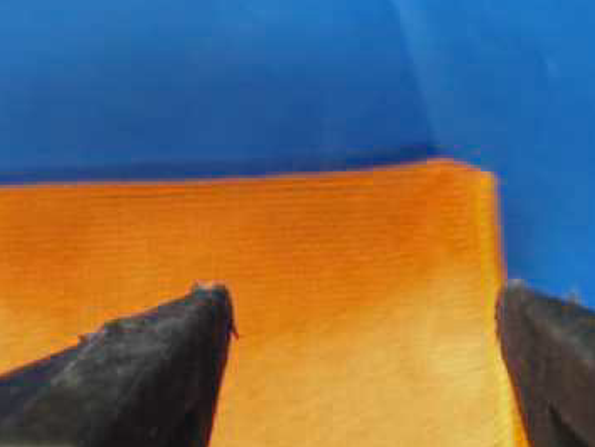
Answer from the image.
Question: What's the camera's distance to pixel <173, 163>?
(A) 0.179 m (B) 0.286 m
Answer: B

Question: Depth estimate for pixel <363, 326>, please.
(A) 0.428 m (B) 0.656 m (C) 0.279 m
Answer: C

Question: Distance, pixel <363, 326> to pixel <173, 163>?
(A) 0.023 m (B) 0.065 m (C) 0.046 m (D) 0.032 m
Answer: B

Question: What's the spatial distance between pixel <118, 182> and pixel <101, 15>?
(A) 0.047 m (B) 0.067 m (C) 0.032 m
Answer: A

Question: Depth to pixel <436, 402>, please.
(A) 0.431 m (B) 0.277 m
Answer: B

Question: depth from camera for pixel <101, 15>
(A) 1.178 m (B) 0.294 m (C) 0.589 m
Answer: B

Question: Camera distance of pixel <190, 182>?
(A) 0.445 m (B) 0.284 m
Answer: B

Question: What's the camera depth reading for pixel <182, 289>?
(A) 0.274 m (B) 0.175 m
Answer: A

